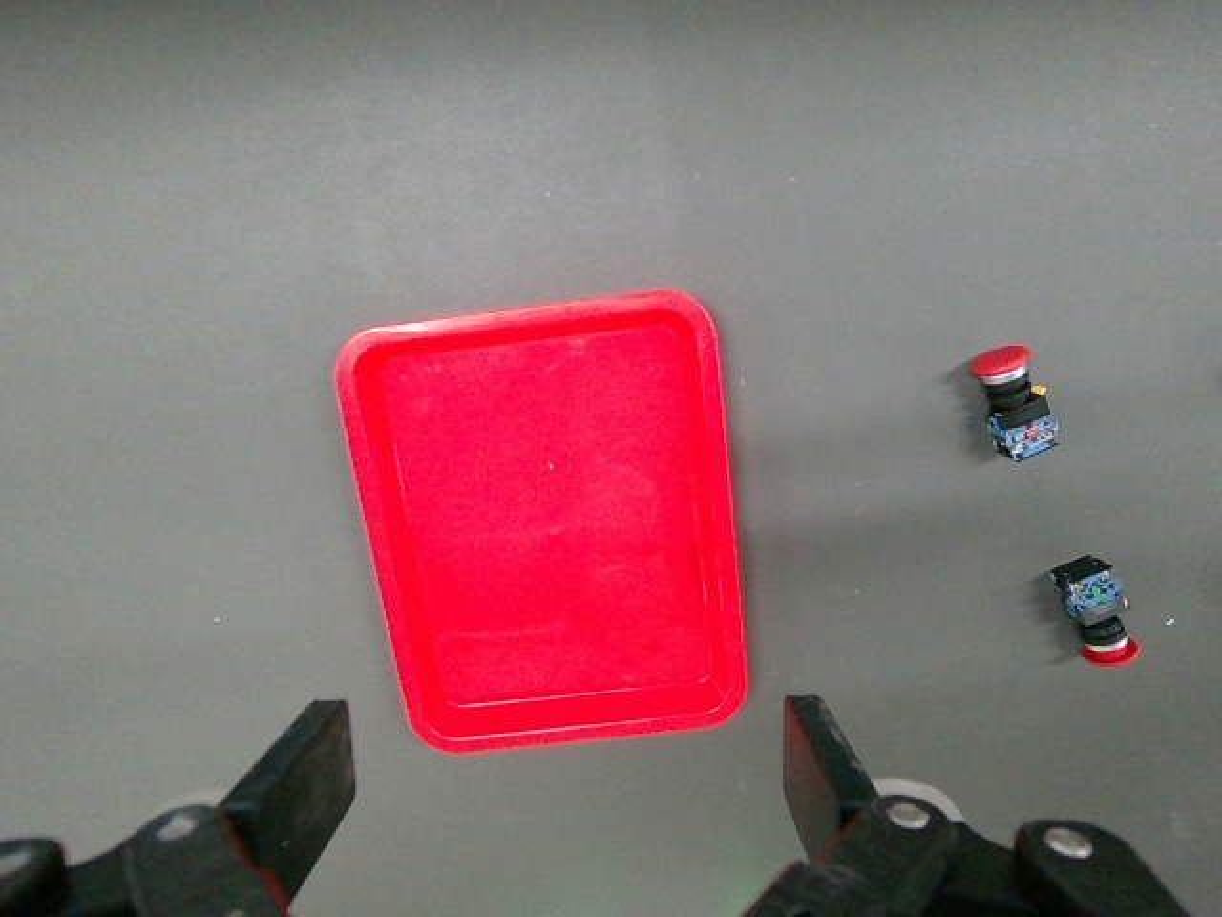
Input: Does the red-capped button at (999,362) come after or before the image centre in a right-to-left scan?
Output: before
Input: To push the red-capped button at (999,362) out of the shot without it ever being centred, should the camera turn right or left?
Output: left
